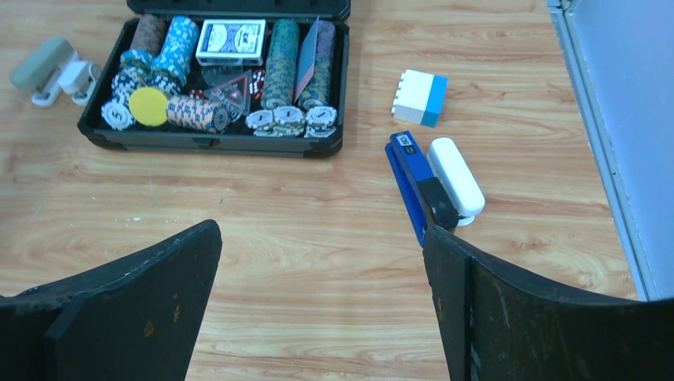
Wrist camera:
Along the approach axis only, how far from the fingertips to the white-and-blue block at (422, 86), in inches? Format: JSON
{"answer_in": 12.5}
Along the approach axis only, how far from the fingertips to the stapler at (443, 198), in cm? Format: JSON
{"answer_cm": 14.1}
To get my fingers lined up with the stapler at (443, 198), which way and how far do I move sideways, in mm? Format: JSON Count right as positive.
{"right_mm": 121}
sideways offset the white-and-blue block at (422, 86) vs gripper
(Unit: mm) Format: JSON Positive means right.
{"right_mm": 125}
